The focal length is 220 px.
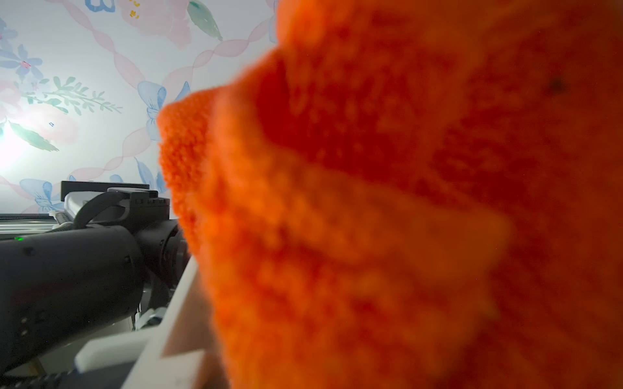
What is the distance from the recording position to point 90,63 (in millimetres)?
501

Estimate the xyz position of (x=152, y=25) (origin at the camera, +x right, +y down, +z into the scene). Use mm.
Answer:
(-339, -369, 507)

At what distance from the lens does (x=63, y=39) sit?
18.46 inches

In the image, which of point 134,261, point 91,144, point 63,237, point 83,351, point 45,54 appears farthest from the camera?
point 91,144

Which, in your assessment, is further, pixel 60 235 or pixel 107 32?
pixel 107 32

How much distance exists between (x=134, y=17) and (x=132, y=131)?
0.251 meters

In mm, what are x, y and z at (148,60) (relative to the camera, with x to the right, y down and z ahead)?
(-365, -308, 534)

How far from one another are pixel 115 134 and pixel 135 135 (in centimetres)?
4.7

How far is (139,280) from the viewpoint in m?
0.138

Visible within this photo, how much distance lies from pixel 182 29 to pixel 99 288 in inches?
24.12

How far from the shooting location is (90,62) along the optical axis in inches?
19.70

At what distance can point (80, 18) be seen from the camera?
464 millimetres

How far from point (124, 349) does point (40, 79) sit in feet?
2.429

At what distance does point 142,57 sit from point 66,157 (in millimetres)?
329

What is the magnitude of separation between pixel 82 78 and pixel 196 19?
0.298m

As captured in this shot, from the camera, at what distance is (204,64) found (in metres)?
0.576

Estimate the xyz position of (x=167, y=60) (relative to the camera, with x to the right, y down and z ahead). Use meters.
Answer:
(-0.326, -0.314, 0.546)

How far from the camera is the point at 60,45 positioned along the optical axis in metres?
0.472

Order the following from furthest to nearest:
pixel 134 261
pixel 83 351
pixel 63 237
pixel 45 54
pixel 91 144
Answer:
pixel 91 144 > pixel 45 54 > pixel 134 261 > pixel 63 237 > pixel 83 351

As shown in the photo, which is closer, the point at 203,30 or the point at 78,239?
the point at 78,239

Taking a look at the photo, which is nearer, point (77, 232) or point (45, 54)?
point (77, 232)

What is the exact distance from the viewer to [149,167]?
2.150 ft

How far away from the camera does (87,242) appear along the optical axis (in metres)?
0.120
